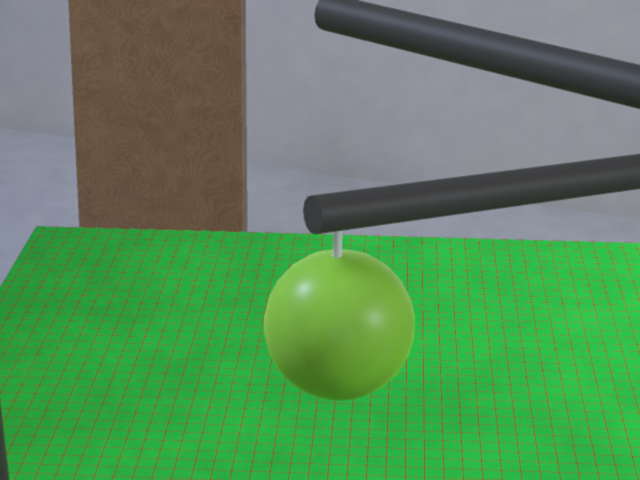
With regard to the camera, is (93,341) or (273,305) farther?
(93,341)

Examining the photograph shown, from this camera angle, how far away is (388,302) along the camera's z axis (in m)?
0.451

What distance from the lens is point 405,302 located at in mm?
458

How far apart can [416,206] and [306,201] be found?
1.25 inches

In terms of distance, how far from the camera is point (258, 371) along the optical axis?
2.918ft

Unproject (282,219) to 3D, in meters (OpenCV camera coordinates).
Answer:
(-0.083, -0.045, 3.639)

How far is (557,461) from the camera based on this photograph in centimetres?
80.0

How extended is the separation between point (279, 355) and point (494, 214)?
3251 mm

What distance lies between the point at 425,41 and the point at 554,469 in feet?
0.984

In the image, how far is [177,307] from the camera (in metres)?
0.968

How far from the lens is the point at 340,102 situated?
12.617ft

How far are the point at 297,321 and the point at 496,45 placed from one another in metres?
0.146

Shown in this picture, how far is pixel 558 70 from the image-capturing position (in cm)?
53.0

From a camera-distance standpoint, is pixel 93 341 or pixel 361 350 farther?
pixel 93 341

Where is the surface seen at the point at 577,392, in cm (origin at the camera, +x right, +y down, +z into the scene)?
(13.6, 8.1, 86.9)

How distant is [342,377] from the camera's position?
1.476 ft

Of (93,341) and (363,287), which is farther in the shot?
(93,341)

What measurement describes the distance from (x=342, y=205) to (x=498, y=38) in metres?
0.127

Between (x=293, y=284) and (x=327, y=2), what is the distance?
0.172 metres

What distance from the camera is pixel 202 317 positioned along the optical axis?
955 mm

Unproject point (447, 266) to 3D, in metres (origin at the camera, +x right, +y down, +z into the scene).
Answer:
(0.080, 0.017, 1.030)
